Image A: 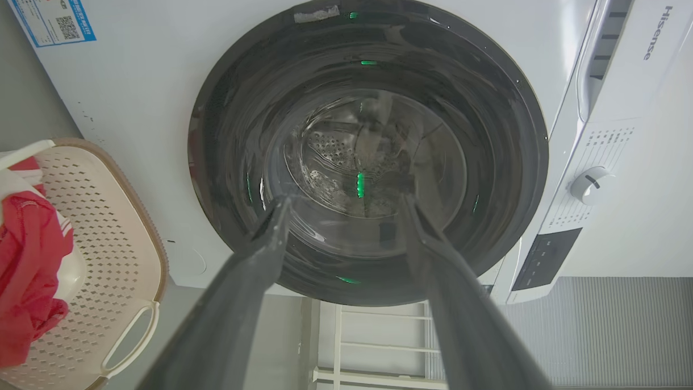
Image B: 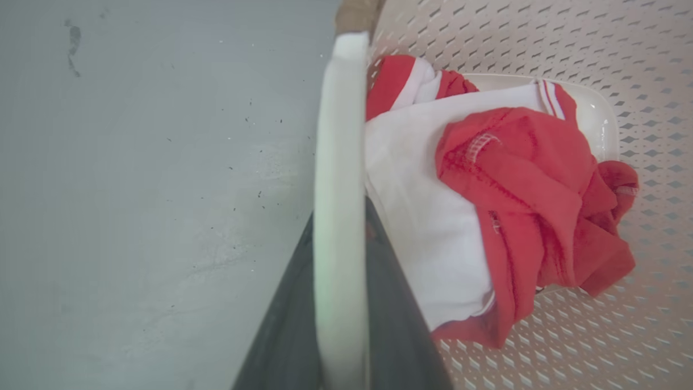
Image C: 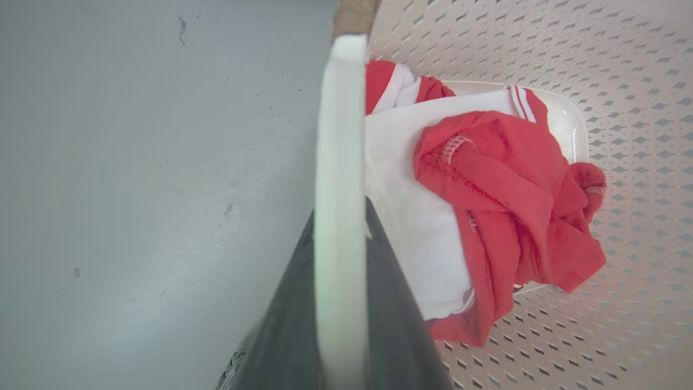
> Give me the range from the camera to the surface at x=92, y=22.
15.6 inches
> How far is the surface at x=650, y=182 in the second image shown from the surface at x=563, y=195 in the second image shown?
6.2 inches
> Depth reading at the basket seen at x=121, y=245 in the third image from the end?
18.2 inches
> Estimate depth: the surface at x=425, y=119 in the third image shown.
7.3 inches
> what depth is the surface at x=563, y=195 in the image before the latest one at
6.0 inches
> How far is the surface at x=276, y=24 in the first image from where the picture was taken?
11.3 inches
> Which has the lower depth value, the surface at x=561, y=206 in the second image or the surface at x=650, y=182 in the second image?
The surface at x=561, y=206 in the second image
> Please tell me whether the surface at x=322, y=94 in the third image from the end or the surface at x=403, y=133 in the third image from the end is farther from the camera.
The surface at x=403, y=133 in the third image from the end
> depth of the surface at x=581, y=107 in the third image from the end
13.6 inches
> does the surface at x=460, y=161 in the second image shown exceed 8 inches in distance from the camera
No
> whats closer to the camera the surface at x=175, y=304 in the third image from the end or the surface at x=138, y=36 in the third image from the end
The surface at x=138, y=36 in the third image from the end
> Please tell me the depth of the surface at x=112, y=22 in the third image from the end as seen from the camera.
13.2 inches
